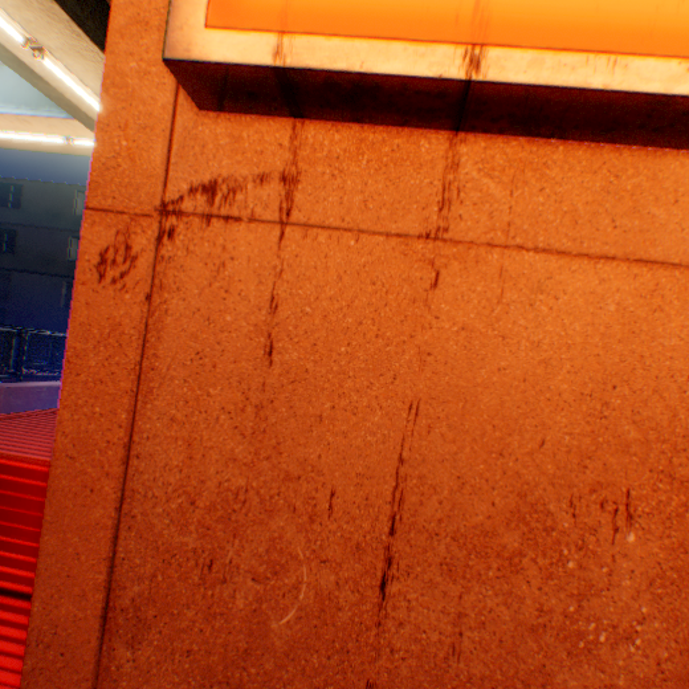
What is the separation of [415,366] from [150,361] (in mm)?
706

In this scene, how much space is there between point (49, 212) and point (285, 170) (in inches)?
1365

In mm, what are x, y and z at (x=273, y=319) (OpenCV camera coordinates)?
(-183, -62, 1120)

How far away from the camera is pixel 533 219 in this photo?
1.05 metres

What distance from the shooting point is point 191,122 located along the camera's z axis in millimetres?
1181

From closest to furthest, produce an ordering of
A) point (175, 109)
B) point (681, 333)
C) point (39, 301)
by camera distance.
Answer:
point (681, 333), point (175, 109), point (39, 301)

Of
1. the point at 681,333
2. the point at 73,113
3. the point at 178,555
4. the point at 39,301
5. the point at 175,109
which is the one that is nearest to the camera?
the point at 681,333

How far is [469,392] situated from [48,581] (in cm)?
124

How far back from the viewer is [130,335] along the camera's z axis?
1.17 m

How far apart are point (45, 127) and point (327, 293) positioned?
48.2 ft

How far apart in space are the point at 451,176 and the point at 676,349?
688mm

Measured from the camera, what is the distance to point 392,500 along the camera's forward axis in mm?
1053

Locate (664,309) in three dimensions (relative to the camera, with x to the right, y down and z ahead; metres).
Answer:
(0.77, -0.08, 1.00)

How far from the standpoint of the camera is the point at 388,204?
1100 mm

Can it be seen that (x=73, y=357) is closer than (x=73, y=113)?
Yes

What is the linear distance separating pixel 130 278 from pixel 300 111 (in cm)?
62

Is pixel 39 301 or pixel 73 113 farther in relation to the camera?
pixel 39 301

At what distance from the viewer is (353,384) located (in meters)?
1.08

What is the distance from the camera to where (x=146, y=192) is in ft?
3.89

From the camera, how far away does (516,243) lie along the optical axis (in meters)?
1.05

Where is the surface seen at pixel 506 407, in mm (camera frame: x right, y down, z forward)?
(404, 158, 1031)

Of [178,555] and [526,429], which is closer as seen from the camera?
[526,429]

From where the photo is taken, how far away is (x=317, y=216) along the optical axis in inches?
44.2
